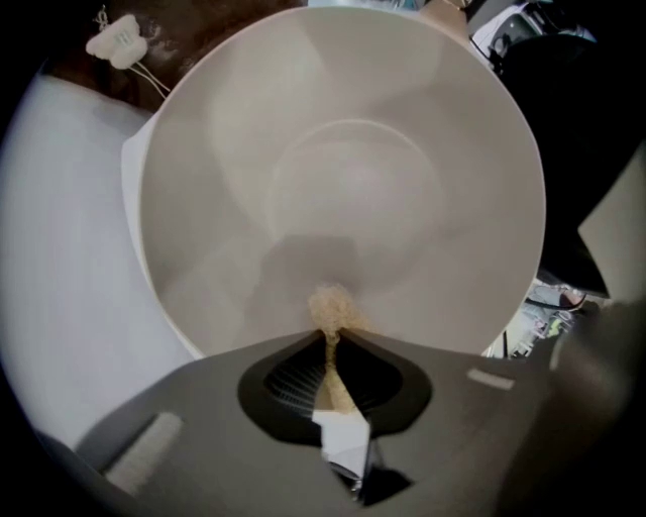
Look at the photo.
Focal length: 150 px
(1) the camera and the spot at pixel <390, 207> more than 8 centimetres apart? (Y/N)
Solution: Y.
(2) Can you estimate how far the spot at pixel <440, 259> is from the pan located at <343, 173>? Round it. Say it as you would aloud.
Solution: Thirteen centimetres.
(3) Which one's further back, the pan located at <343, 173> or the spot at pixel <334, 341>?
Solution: The pan located at <343, 173>.
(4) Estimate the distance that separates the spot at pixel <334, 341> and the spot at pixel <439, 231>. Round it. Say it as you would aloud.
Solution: Fourteen centimetres.
